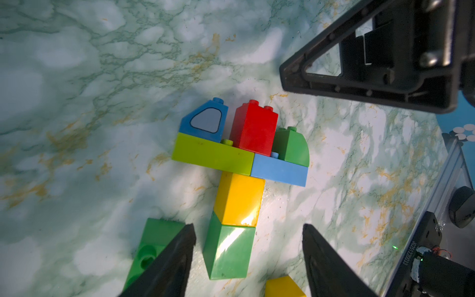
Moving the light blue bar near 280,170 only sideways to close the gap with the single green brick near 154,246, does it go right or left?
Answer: Left
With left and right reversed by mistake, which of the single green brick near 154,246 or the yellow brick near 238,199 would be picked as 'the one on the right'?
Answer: The single green brick
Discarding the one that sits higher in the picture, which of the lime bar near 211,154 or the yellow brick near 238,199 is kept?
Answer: The yellow brick
